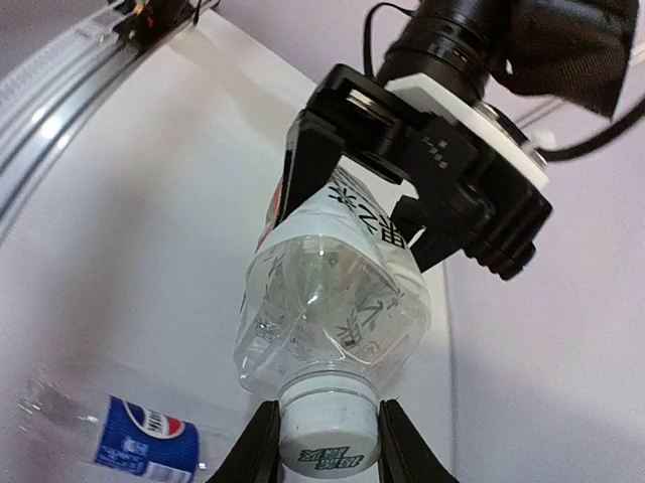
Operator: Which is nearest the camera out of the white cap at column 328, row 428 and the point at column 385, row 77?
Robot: white cap at column 328, row 428
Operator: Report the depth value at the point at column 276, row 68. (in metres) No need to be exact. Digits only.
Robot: 0.62
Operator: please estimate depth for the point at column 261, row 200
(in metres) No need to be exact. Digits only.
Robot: 0.45
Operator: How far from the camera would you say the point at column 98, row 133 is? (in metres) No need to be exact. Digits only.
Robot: 0.32
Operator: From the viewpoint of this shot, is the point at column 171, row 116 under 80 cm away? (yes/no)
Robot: yes
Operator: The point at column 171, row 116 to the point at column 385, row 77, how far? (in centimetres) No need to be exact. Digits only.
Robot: 35
